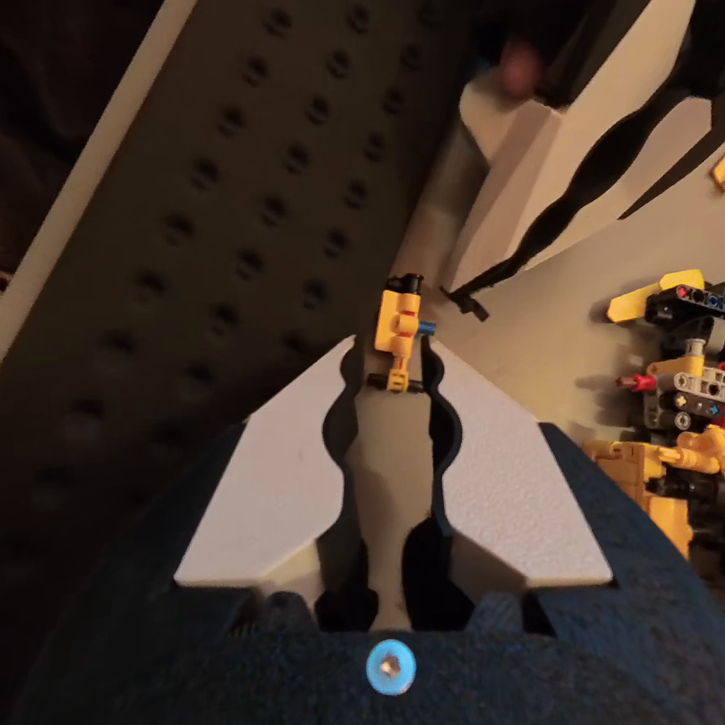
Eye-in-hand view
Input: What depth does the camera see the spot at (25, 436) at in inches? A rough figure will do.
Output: I'd estimate 5in.
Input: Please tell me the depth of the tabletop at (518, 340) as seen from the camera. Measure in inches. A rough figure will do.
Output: The tabletop at (518, 340) sits about 7in away.
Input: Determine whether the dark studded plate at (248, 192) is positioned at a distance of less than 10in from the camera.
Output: Yep
